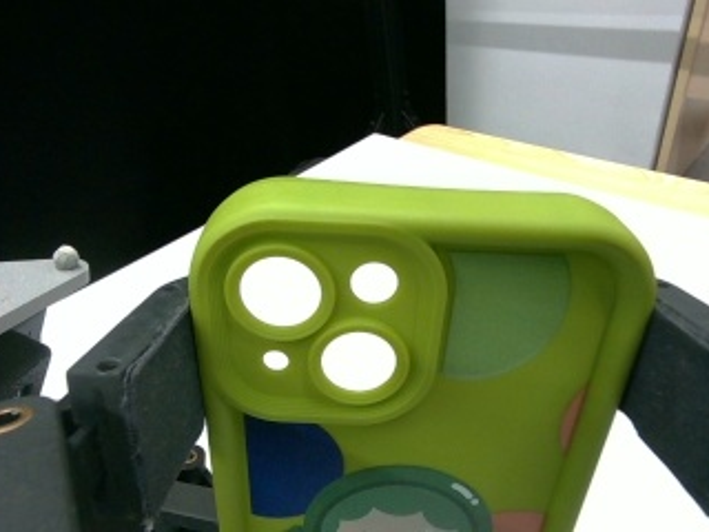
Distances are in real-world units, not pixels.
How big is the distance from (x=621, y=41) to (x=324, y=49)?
0.823 m

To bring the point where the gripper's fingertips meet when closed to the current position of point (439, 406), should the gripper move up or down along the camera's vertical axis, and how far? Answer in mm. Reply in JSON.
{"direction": "down", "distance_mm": 19}

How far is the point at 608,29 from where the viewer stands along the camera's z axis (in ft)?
4.145

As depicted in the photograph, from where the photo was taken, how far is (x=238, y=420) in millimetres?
86

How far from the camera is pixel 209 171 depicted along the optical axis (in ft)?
4.302

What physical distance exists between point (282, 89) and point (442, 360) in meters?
1.436

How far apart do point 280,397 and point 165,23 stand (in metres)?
1.218

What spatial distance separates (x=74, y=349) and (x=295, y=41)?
123.2 cm

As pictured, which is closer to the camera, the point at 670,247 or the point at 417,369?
the point at 417,369

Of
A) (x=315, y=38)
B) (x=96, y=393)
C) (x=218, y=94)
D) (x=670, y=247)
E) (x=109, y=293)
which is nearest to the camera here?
(x=96, y=393)

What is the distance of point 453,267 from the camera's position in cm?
7.6

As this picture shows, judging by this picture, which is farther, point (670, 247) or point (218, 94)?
point (218, 94)

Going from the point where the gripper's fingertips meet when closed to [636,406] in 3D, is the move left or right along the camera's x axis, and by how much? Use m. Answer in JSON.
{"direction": "right", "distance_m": 0.038}

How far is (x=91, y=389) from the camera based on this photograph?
61mm

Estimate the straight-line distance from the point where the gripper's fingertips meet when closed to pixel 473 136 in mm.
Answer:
524

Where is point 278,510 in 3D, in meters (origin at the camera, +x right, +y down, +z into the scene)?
(-0.015, 0.047, 0.093)

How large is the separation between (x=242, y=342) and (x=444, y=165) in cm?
44.8

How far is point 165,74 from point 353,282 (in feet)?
3.981

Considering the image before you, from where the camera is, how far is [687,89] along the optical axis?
1223mm

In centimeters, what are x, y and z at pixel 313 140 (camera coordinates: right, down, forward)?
(-13.2, -40.5, 156.0)

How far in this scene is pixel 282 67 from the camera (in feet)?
4.498

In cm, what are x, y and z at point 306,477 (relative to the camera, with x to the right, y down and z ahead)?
(-0.9, 4.0, 9.0)

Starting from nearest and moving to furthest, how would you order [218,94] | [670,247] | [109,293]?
[670,247] < [109,293] < [218,94]

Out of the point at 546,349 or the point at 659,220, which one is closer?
the point at 546,349

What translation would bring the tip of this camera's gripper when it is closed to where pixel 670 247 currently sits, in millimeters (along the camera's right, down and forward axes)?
(217, -20, 229)

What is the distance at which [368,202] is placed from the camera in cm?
7.3

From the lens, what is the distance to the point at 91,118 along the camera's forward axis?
1022mm
